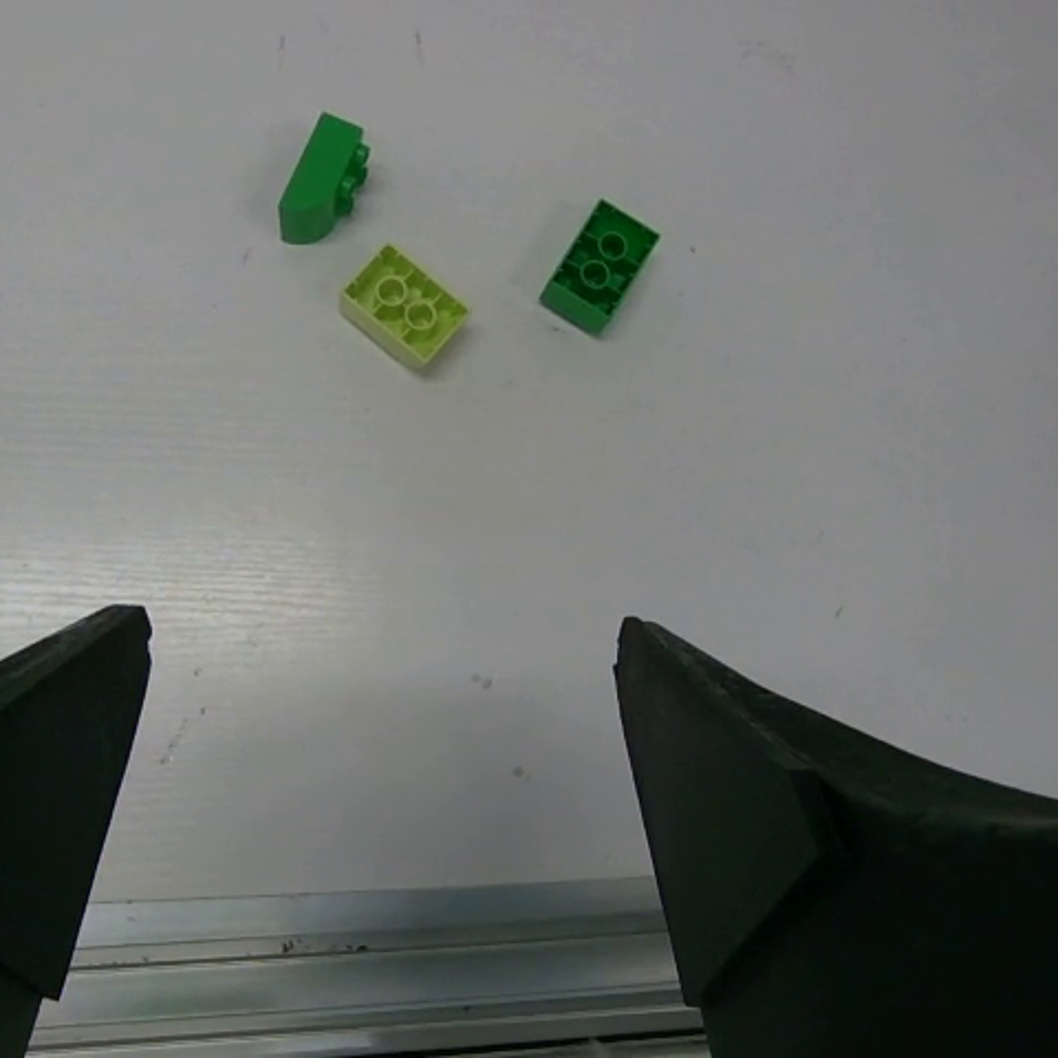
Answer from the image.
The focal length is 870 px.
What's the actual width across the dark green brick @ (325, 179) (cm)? approx. 2.6 cm
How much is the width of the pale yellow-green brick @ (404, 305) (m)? approx. 0.048 m
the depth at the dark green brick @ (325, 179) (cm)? approx. 35.6 cm
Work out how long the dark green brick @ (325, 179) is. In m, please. approx. 0.054 m
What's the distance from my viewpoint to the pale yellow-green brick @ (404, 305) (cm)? approx. 36.4 cm
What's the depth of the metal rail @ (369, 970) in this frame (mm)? approx. 350 mm
